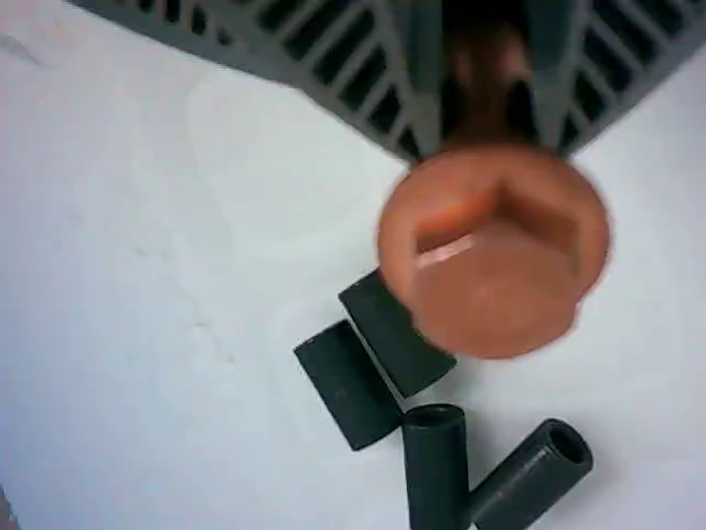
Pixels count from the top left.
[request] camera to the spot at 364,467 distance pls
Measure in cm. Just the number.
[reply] 23.7
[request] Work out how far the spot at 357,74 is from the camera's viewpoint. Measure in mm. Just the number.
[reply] 77
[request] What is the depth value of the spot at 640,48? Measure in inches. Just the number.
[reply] 2.7
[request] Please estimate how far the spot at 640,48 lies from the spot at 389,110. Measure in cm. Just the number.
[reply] 3.6
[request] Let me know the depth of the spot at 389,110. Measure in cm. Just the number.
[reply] 8.3
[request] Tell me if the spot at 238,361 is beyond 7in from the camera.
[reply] yep
